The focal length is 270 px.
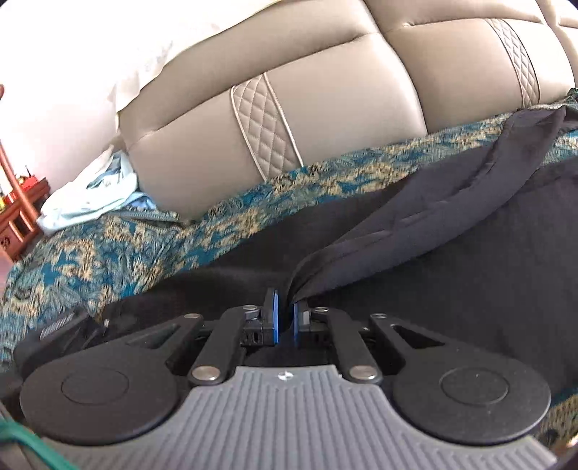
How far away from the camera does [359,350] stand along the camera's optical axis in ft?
0.215

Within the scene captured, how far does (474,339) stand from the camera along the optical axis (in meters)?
0.143

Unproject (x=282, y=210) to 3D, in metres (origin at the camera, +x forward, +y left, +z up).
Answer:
(0.401, 0.005, 0.027)

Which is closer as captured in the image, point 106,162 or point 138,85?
point 138,85

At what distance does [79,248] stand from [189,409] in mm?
520

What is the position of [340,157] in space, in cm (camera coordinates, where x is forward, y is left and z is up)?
(49.3, -10.2, 13.4)

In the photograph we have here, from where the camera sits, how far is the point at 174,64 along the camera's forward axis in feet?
1.599

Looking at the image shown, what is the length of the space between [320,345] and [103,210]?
585 millimetres

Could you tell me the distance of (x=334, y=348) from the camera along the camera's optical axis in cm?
6.8

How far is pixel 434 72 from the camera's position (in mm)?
432

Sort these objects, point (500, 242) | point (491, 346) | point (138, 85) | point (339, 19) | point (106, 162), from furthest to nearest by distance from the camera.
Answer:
point (106, 162) > point (138, 85) > point (339, 19) > point (500, 242) > point (491, 346)

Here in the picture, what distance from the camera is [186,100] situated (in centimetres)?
52.7

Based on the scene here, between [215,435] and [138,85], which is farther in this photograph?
[138,85]

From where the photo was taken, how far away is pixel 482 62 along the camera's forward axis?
1.269 feet

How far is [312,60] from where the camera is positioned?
46.4 centimetres

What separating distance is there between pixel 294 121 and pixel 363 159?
0.148m

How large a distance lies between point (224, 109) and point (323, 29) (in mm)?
277

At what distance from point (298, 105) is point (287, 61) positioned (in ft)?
0.387

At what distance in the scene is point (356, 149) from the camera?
0.496 metres

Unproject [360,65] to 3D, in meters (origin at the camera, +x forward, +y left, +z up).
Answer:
(0.449, -0.147, 0.321)

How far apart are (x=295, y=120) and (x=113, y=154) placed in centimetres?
59.4

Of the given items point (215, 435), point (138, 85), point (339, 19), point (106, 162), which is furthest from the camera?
point (106, 162)
